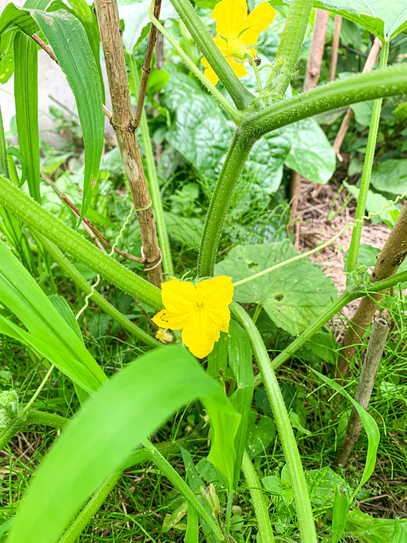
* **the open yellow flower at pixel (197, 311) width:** 3.9 cm
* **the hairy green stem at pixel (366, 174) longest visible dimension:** 15.4 cm
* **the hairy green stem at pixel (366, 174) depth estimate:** 29.7 cm
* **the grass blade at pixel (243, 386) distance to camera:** 22.8 cm
